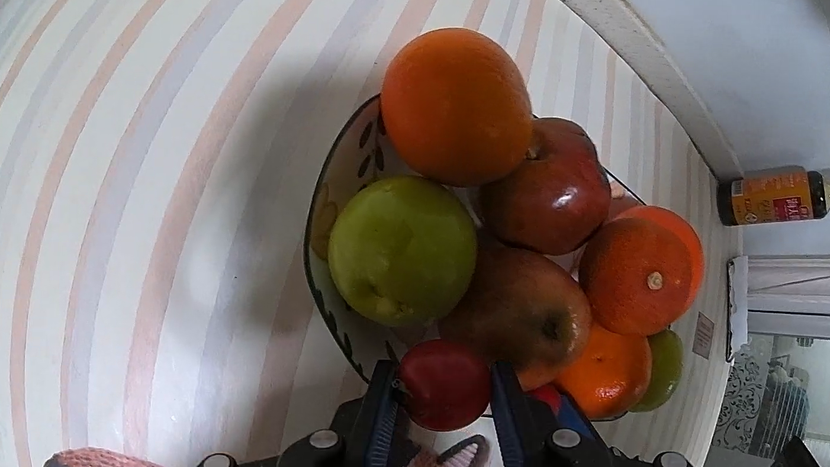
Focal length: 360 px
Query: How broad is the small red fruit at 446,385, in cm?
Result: 2.9 centimeters
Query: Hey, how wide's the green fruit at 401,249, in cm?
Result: 5.2 centimeters
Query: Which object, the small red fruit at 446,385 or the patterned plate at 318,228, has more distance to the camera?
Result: The patterned plate
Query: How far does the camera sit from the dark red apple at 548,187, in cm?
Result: 14.0 centimeters
